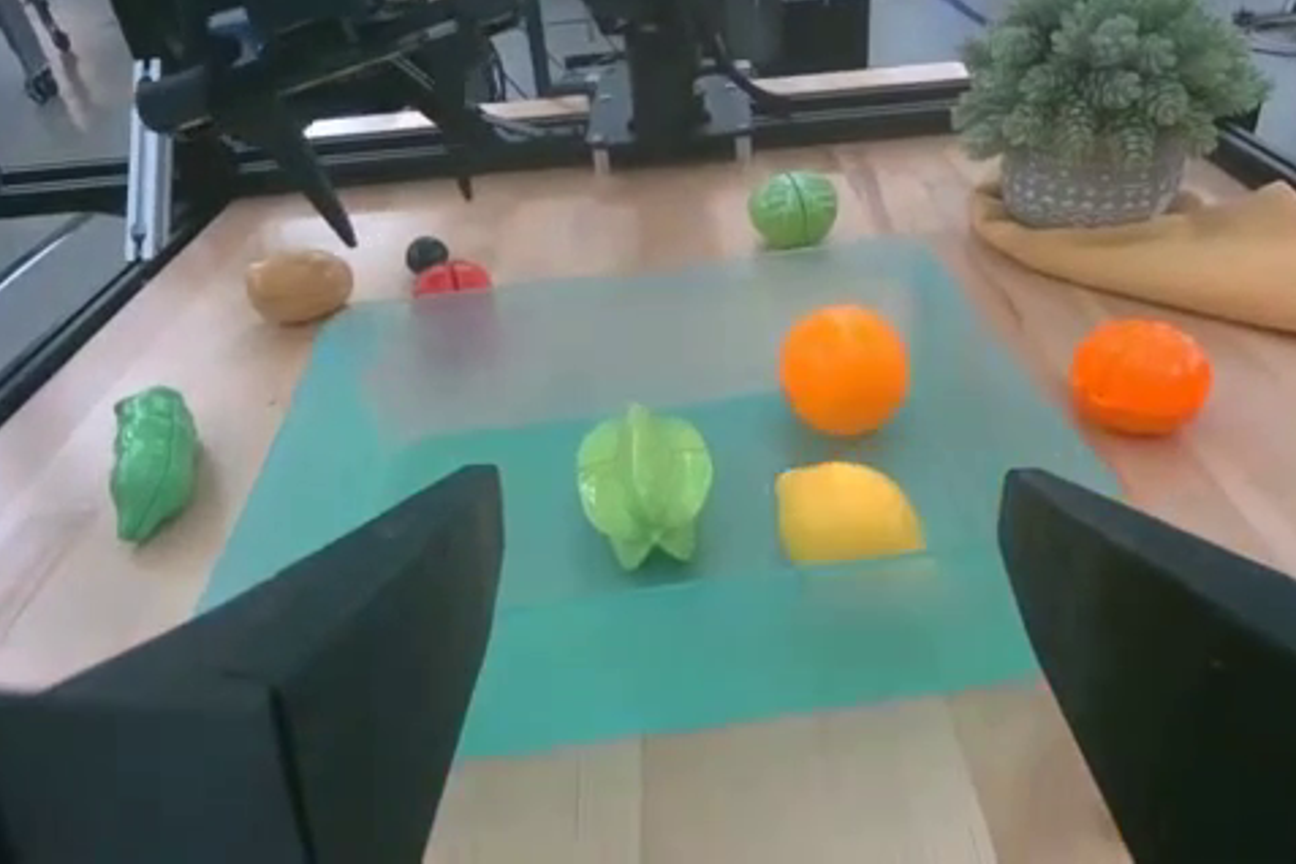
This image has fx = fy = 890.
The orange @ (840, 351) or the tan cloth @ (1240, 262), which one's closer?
Should be the orange.
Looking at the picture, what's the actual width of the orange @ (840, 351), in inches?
Just about 2.0 in.
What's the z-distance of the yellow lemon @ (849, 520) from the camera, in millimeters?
It's 291 mm away.
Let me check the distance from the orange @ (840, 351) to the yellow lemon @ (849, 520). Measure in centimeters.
Best guess: 8.4 cm.
